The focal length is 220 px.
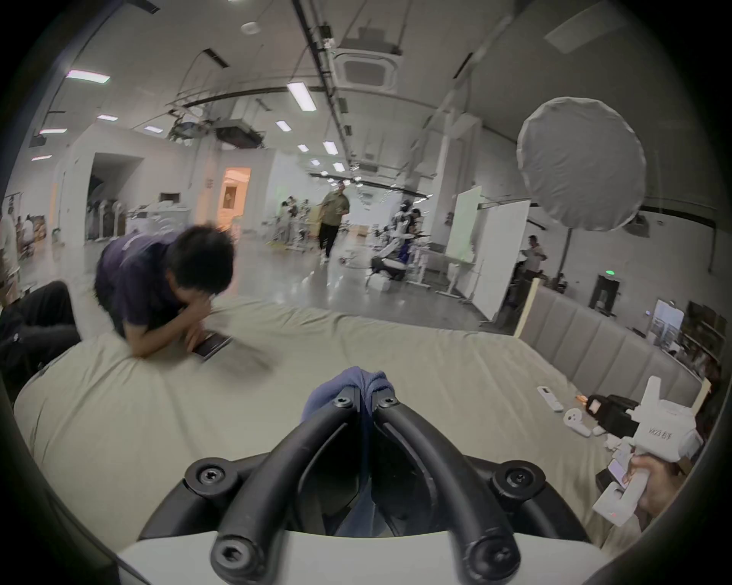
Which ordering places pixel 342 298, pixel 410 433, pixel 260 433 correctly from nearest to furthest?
pixel 410 433 → pixel 260 433 → pixel 342 298

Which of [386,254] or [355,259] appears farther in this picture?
[355,259]

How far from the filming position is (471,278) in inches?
142.67

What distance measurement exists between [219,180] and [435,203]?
687.8 cm

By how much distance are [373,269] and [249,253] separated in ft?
8.940

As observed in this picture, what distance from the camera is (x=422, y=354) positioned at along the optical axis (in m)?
0.740

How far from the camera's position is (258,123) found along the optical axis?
4.916 metres

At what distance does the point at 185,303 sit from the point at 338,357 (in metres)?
0.491

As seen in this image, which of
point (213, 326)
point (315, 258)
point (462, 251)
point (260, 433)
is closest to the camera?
point (260, 433)

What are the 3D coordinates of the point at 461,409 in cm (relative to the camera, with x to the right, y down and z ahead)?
(25.3, 30.8, 48.9)

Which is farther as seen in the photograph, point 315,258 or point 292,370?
point 315,258

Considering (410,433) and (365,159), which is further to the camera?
(365,159)

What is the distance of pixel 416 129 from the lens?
17.599 feet

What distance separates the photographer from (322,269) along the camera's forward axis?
3.937 m

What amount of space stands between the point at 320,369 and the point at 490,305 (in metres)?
2.959

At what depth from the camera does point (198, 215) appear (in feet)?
17.109

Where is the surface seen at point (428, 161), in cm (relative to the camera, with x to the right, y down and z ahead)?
(201.6, -430.5, 605.3)

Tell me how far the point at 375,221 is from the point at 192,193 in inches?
240.07

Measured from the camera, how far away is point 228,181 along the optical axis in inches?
222.40

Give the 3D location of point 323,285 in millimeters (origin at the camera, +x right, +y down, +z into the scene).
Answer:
(-602, -112, 3038)

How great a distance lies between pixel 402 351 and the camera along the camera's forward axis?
2.431 ft

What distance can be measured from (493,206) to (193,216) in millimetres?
7855

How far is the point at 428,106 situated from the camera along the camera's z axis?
4291 mm
